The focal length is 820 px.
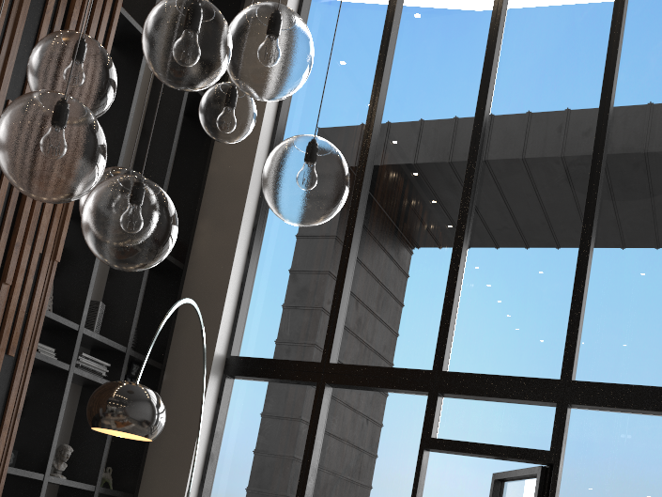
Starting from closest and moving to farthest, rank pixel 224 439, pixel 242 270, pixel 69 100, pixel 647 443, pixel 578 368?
pixel 69 100
pixel 647 443
pixel 578 368
pixel 224 439
pixel 242 270

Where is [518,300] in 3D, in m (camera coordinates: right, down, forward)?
(1.27, 0.35, 5.66)

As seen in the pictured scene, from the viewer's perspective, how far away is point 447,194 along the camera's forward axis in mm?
6216

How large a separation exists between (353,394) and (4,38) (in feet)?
10.2

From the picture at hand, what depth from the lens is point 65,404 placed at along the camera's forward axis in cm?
535

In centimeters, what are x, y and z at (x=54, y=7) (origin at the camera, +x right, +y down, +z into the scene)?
(-164, -140, 525)

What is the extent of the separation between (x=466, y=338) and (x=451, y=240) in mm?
753

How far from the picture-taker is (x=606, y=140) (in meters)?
5.78

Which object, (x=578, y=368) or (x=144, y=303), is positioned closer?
(x=578, y=368)

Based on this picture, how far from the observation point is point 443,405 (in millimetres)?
5566

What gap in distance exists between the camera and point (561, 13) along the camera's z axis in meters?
6.42

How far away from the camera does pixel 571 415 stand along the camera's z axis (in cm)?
519

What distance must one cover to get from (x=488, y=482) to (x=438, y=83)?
17.8 metres

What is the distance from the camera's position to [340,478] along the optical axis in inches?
222

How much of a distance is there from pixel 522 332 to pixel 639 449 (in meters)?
1.09

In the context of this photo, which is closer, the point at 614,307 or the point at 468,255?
the point at 614,307

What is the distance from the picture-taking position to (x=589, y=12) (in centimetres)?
633

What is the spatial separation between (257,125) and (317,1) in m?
1.31

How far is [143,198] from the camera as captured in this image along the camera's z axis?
204 cm

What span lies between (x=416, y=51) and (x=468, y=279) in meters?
1.98

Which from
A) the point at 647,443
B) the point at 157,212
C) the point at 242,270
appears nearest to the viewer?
the point at 157,212

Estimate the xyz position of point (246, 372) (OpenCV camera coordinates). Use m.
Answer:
(-0.64, 0.93, 6.20)
